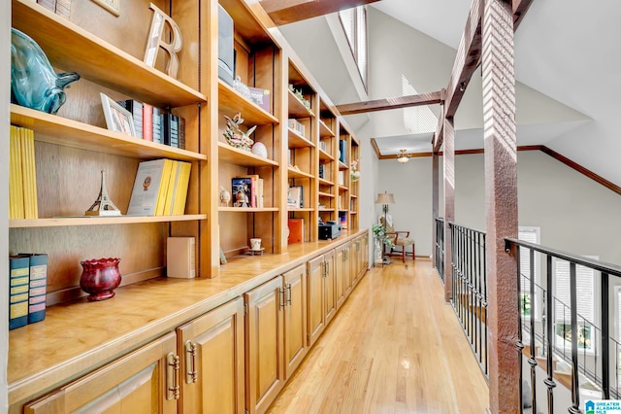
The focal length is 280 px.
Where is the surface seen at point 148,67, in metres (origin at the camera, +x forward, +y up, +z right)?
(1.12, 0.55, -0.64)

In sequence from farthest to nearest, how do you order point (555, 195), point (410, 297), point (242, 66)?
point (555, 195), point (410, 297), point (242, 66)

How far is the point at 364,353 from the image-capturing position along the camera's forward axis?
2225 millimetres

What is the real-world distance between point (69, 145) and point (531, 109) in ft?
17.3

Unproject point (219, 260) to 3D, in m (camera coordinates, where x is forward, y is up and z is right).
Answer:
(1.59, -0.30, -0.51)

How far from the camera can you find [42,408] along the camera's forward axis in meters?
0.58

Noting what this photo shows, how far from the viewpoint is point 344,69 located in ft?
11.9

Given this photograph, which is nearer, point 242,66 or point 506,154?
point 506,154

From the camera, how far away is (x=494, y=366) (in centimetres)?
145

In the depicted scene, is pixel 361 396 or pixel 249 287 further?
pixel 361 396

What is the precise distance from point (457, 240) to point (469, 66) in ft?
5.57

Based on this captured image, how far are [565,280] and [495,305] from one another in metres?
5.87

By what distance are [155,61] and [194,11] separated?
1.11ft

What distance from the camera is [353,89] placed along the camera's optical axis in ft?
13.9

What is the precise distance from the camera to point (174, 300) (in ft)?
3.45

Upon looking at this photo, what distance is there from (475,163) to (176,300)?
6.81 m

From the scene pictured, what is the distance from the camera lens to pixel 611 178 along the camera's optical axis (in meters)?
4.89

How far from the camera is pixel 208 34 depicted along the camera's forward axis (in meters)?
1.40

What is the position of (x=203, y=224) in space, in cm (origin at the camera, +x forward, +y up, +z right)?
(143, -9, -54)

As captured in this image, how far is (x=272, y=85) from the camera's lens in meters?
2.15

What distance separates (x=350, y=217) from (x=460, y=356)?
2.98 m

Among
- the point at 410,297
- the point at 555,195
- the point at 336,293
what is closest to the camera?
the point at 336,293
